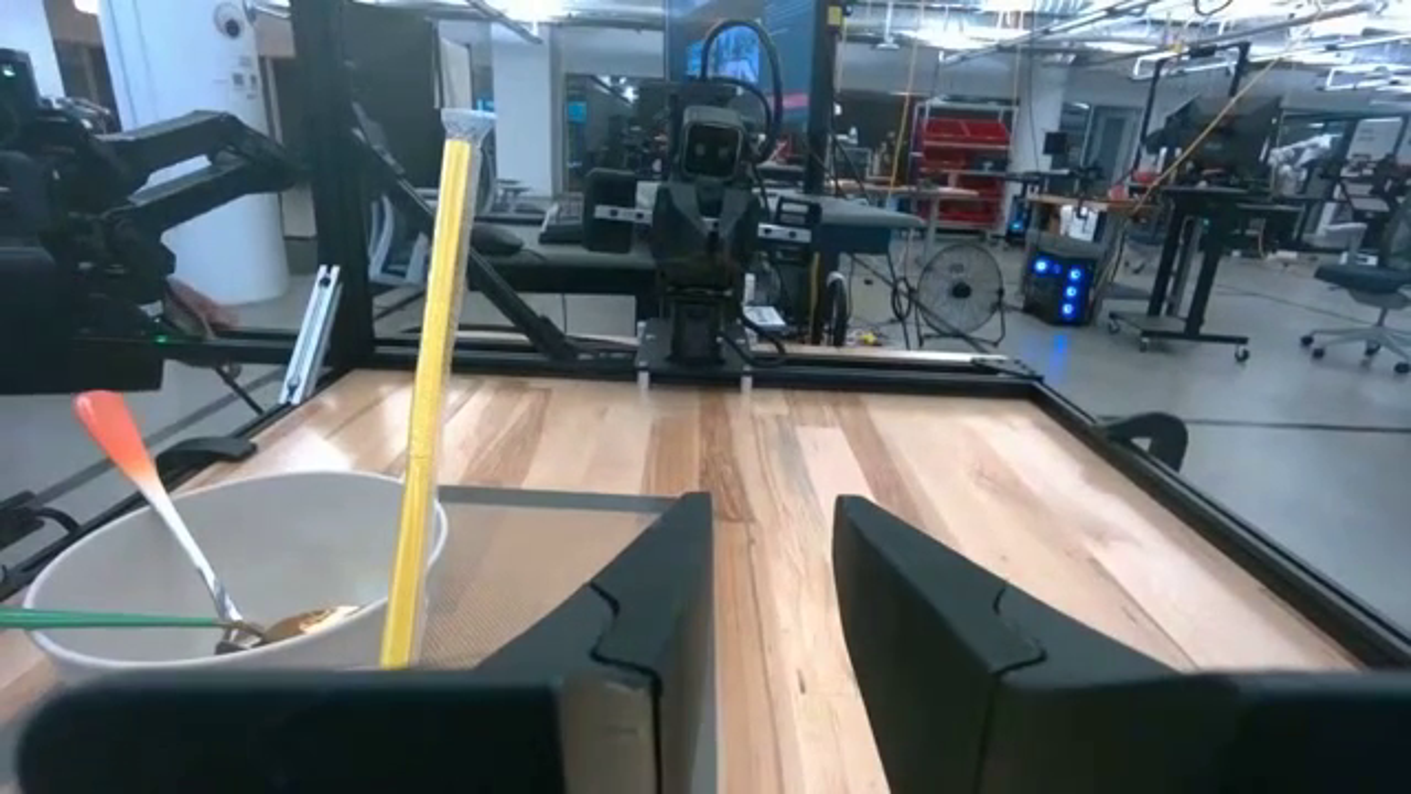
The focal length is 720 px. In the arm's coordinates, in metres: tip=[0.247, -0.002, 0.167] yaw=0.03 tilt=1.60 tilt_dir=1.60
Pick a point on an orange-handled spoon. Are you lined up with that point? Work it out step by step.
Orange-handled spoon: at (144, 477)
Going straight down, the gripper lands: below the picture
Gap right in the picture: about -0.263 m
Gap up in the picture: about 0.200 m
Picture right, in the arm's axes = (cos(yaw), sin(yaw)) = (cos(0.03), sin(0.03)) = (1.000, 0.030)
Picture up, in the arm's axes = (-sin(yaw), cos(yaw)) = (-0.030, 1.000)
Move = gap right * picture right + gap up * picture up = -0.263 * (1.000, 0.030) + 0.200 * (-0.030, 1.000) = (-0.269, 0.192) m
Target = tip + move = (0.247, -0.002) + (-0.269, 0.192) = (-0.022, 0.190) m
Distance to move = sqrt((-0.269)^2 + 0.192^2) = 0.330 m
Lined up (within 0.02 m)? 0.330 >= 0.02, so no
